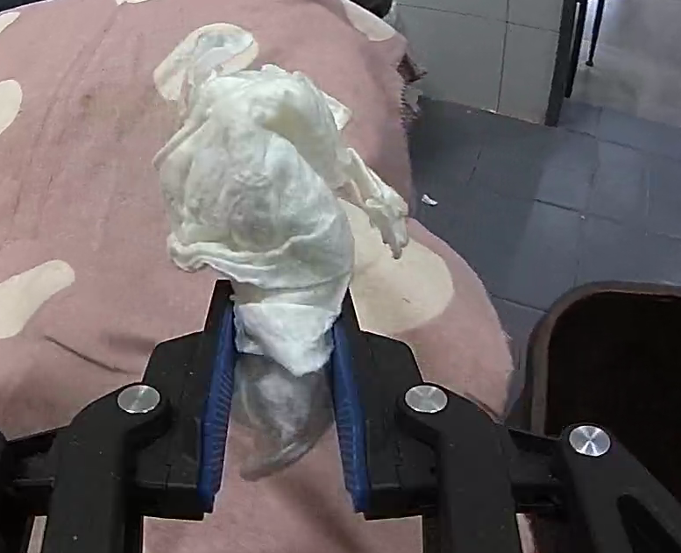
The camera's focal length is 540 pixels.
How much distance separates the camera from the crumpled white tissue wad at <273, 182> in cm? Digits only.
9.8
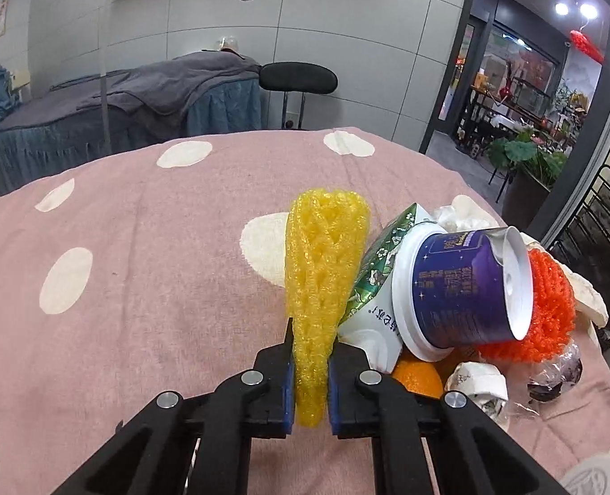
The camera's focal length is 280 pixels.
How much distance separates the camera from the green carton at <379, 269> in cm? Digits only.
15.9
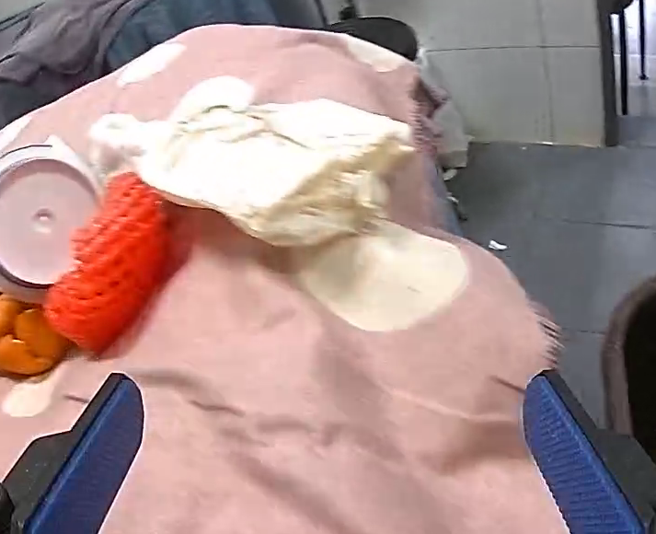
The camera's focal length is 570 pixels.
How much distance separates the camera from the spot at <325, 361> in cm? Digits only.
17.7
